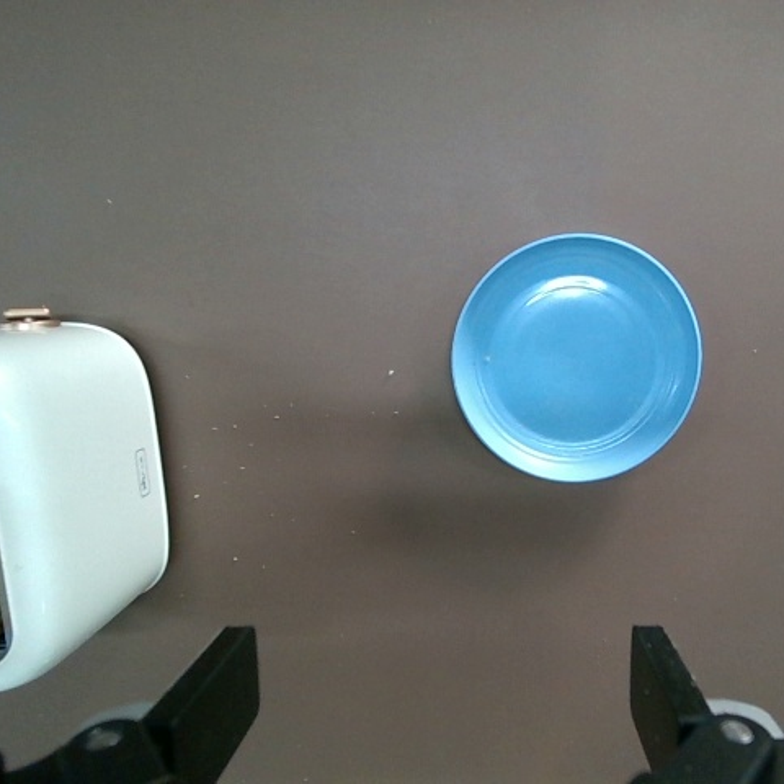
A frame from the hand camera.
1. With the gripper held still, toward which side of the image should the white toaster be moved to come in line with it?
right
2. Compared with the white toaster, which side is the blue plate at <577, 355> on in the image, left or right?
right
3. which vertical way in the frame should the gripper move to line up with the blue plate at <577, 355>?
up
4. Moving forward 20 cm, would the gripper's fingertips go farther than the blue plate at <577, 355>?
no
